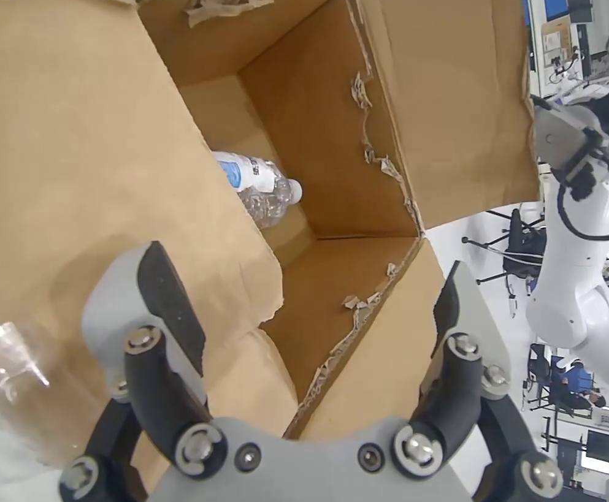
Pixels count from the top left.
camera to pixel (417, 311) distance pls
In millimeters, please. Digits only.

270

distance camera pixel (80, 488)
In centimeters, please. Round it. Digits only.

6

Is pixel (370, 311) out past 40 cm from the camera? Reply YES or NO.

NO.

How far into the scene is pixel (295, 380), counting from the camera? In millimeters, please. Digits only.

209

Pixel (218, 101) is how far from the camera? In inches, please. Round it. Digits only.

12

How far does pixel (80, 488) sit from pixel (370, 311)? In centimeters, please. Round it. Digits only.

21

